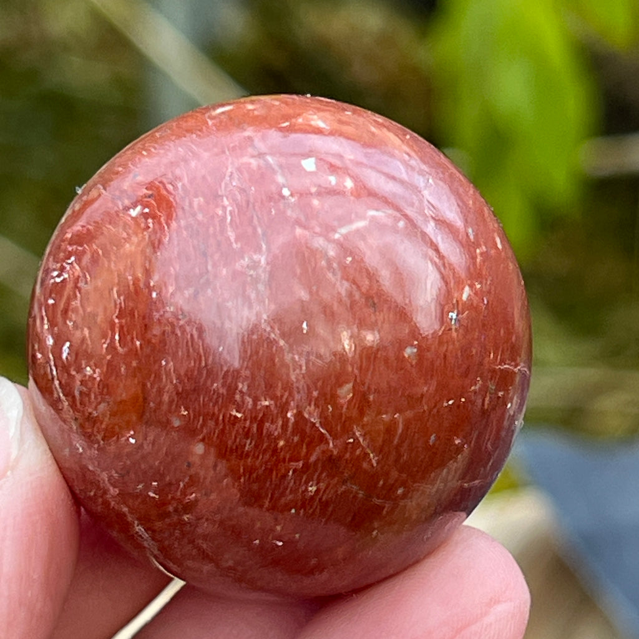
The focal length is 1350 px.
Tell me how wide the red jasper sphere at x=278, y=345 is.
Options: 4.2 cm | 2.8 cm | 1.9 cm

4.2 cm

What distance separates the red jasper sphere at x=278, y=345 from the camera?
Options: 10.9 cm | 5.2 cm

10.9 cm

